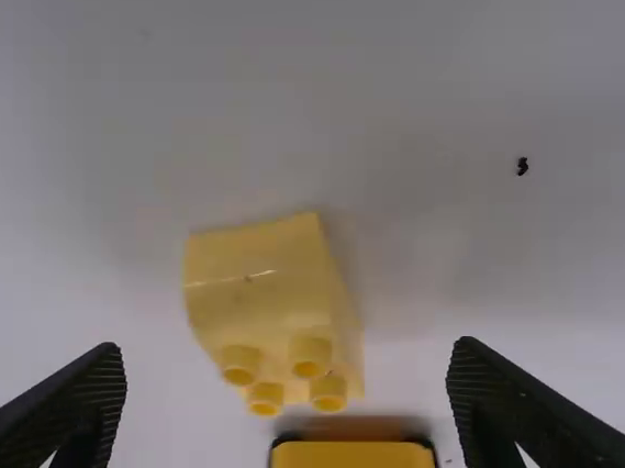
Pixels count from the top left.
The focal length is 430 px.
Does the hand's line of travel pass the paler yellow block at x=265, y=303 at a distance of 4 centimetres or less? yep
